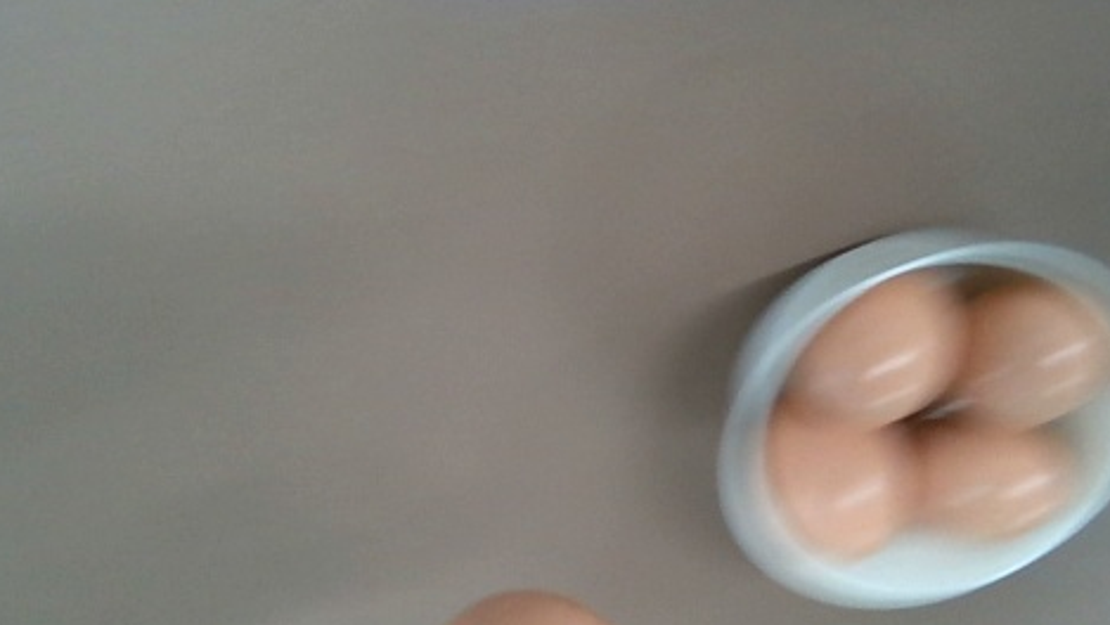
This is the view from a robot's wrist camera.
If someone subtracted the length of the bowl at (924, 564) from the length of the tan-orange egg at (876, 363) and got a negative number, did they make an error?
No
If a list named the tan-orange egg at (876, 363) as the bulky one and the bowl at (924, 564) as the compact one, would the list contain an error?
Yes
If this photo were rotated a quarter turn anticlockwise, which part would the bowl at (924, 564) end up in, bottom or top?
Top
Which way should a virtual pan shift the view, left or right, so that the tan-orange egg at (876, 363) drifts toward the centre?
Right
